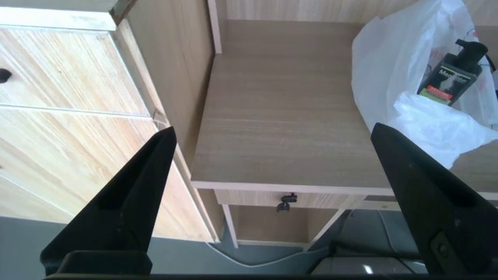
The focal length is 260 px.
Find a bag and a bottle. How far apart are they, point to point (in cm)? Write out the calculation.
Bag: at (403, 42), depth ≈ 40.2 cm
Bottle: at (455, 73), depth ≈ 43.1 cm
Offset across the image ≈ 11.4 cm
Depth offset = 43.1 - 40.2 = 2.9 cm
Total distance = √(offset across the image² + depth offset²) = √(11.4² + 2.9²) = 11.8 cm
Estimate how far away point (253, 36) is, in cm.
62.6
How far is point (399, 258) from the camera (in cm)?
99.3
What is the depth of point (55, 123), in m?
0.39
